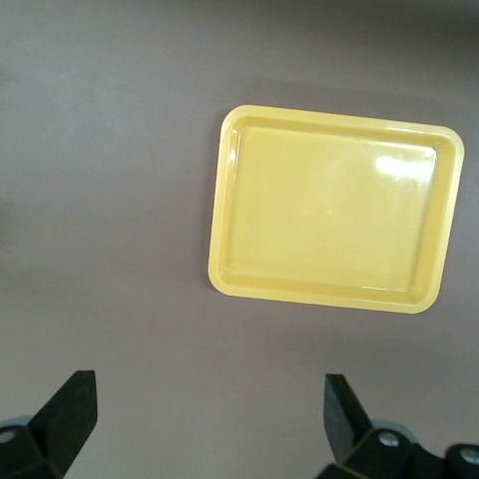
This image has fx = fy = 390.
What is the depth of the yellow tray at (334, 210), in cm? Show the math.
Actual size ≈ 33.4 cm
Opposite edges: (216, 197), (451, 222)
Size in the image = √((451 - 216)² + (222 - 197)²) = 236 px
Distance from the camera = focal length × actual size / size in the image = 390 × 33.4 / 236 = 55.2 cm
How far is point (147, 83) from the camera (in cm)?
54.3
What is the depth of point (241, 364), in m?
0.603
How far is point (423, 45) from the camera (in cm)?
53.2
